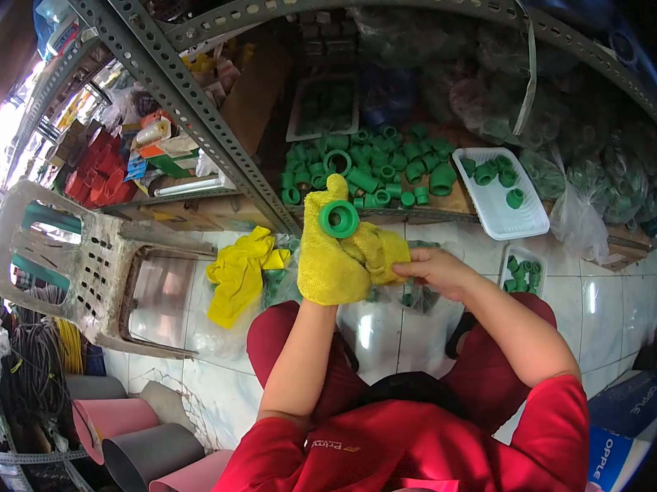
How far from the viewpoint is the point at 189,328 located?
91.2cm

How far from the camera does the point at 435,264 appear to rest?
339 millimetres

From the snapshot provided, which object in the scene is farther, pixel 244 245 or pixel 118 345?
pixel 244 245

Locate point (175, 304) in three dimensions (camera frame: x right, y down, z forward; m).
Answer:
(-0.685, 0.263, 0.968)

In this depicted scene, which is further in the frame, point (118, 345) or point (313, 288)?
point (118, 345)

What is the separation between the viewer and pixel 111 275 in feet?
1.655

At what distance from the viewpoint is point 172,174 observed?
638 mm

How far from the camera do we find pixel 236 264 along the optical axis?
766mm

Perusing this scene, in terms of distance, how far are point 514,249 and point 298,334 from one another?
2.845ft

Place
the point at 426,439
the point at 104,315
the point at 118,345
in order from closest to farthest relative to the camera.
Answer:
the point at 426,439 → the point at 104,315 → the point at 118,345

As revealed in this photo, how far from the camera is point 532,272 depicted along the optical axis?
2.404 feet

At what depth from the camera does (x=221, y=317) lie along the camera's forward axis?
0.829 m

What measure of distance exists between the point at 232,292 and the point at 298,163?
18.48 inches

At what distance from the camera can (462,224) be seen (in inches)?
33.25

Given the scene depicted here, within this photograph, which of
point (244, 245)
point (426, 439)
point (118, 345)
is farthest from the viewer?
point (244, 245)

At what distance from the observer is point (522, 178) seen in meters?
0.515

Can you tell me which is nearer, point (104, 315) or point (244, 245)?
point (104, 315)

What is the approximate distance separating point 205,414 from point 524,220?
4.243 ft

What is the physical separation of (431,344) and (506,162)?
0.611 m

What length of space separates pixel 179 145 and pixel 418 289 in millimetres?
749

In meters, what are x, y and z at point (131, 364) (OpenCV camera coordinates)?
(-1.013, 0.616, 0.910)

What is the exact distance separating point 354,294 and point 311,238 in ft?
0.363

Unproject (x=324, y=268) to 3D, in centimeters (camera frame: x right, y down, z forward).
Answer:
(-0.5, 2.9, 32.4)
